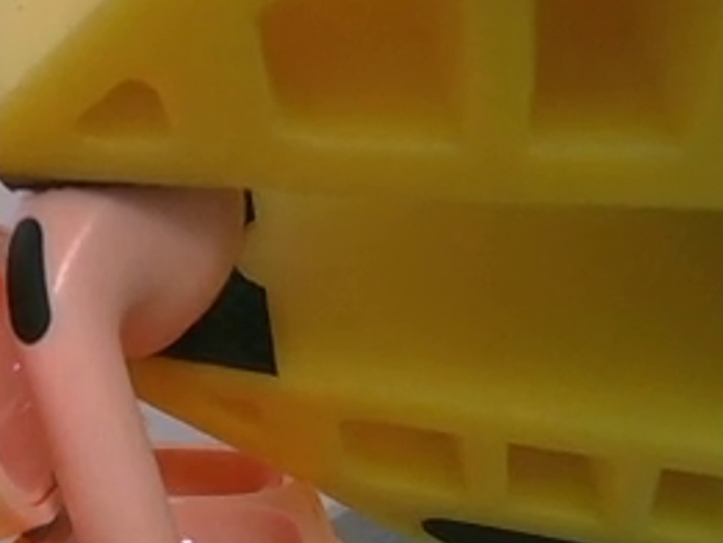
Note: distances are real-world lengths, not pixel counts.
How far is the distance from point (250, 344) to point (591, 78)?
0.038m

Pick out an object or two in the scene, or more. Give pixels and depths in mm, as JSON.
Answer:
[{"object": "salmon-pink earbud", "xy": [120, 283], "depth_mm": 66}]

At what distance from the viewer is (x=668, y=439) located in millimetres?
80

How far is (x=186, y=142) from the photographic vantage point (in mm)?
61

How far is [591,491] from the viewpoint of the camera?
0.091 m

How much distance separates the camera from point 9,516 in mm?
60

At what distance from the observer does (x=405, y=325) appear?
0.085 meters

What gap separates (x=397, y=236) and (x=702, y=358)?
0.079 feet

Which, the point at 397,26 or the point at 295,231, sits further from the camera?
the point at 295,231

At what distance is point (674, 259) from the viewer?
8.8 cm

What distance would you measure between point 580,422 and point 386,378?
0.014m

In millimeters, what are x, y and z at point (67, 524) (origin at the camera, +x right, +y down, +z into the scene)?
(-19, 16, 68)

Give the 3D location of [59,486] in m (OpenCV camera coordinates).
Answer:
(-0.019, 0.013, 0.066)

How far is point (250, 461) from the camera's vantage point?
9.4 cm

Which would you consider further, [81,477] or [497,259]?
[497,259]

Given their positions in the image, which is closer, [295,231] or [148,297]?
[148,297]

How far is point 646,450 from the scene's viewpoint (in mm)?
82
